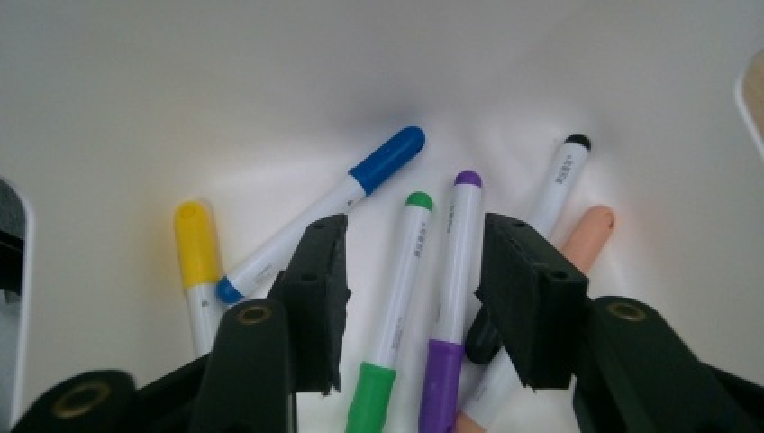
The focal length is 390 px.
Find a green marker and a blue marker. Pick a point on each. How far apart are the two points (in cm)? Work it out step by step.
Green marker: pixel (402, 291), depth ≈ 20.1 cm
Blue marker: pixel (361, 186), depth ≈ 20.3 cm
Offset across the image ≈ 5.8 cm
Depth offset = 20.3 − 20.1 = 0.2 cm
Distance = √(offset across the image² + depth offset²) = √(5.8² + 0.2²) = 5.8 cm
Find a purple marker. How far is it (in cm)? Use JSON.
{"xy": [454, 271], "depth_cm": 19.9}
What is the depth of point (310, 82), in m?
0.17
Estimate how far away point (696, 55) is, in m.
0.14
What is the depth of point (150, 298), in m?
0.18
